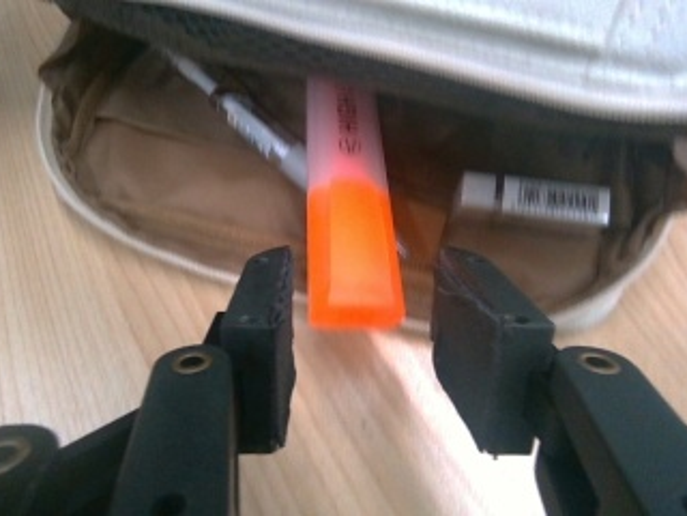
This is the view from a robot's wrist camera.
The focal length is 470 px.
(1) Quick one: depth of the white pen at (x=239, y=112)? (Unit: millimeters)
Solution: About 170 mm
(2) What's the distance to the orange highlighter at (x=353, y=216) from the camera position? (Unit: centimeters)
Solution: About 11.8 cm
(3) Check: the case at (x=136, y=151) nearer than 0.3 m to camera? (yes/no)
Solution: Yes
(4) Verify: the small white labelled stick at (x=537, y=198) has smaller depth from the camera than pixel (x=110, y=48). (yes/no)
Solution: Yes
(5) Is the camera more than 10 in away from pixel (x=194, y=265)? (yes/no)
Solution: No
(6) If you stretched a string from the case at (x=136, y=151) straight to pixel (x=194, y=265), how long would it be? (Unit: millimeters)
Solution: About 57 mm
